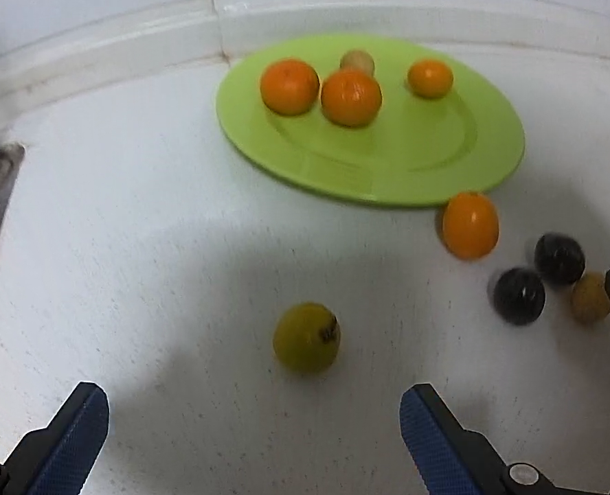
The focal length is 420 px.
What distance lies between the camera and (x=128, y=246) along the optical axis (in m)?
0.213

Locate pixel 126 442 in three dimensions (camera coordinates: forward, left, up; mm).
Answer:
(148, 72, -80)

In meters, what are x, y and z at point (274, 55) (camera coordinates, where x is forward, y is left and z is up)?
(0.317, 0.021, 0.156)

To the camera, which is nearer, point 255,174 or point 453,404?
point 453,404

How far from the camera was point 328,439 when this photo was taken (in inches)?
6.05

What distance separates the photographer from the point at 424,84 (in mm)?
290

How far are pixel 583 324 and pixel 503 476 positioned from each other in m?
0.160

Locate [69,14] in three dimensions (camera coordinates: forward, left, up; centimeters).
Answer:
(28.3, 19.5, 20.8)

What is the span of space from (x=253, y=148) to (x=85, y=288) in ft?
0.397

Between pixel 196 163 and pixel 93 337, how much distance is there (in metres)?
0.129

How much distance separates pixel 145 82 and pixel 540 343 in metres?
0.352

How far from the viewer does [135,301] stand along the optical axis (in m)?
0.192

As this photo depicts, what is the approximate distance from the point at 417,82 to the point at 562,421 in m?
0.244

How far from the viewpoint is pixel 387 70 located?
0.324 metres

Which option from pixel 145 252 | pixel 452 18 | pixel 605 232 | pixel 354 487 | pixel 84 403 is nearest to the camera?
pixel 84 403

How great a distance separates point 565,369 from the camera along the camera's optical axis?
0.172 metres

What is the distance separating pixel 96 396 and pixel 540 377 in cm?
18.4

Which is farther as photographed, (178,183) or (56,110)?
(56,110)

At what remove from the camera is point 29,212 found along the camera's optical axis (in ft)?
0.760

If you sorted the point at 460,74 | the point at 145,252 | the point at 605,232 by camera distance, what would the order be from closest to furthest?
the point at 145,252, the point at 605,232, the point at 460,74

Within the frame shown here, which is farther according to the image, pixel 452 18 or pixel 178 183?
pixel 452 18

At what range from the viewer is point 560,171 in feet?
0.880

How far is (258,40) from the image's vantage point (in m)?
0.351
